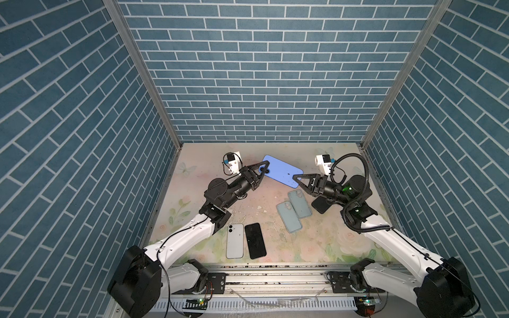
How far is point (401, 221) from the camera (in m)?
0.960
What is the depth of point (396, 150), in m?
0.988
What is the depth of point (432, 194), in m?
0.775
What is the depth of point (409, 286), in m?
0.491
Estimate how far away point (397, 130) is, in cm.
97.6
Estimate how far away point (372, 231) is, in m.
0.532
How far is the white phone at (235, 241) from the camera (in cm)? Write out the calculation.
Opposite edges: (225, 241), (245, 241)
Physical span ≈ 8.6 cm
Span in pixels = 245 - 225 = 20 px
Focal length ≈ 200 px
Distance from the camera = focal length * physical span / span in pixels = 200 * 8.6 / 20 = 86.0 cm
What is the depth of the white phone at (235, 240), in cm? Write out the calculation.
Opposite edges: (235, 222), (235, 259)
Physical span ≈ 15.3 cm
Span in pixels = 259 - 222 = 37 px
Distance from the camera = focal length * physical span / span in pixels = 200 * 15.3 / 37 = 82.7 cm
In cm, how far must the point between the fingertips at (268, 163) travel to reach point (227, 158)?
14.0
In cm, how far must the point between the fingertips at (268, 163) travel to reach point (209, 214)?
25.5
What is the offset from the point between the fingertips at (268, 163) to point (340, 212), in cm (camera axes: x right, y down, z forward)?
22.5, 15.5, -7.1
